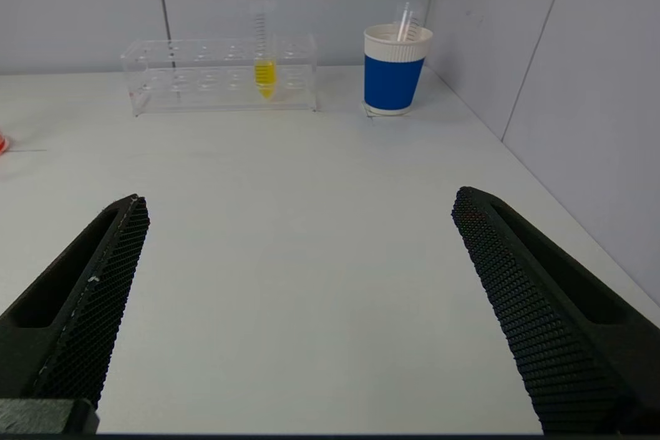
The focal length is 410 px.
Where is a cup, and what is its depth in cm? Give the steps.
Pixel: (395, 58)
Opposite edges: (398, 41), (398, 114)
Size in pixels = 114 - 41 = 73 px
Physical size ~ 8.6 cm
Depth = focal length * physical size / size in pixels = 410 * 8.6 / 73 = 48.3 cm
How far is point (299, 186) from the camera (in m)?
0.380
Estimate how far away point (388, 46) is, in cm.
44.4
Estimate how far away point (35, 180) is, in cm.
40.3
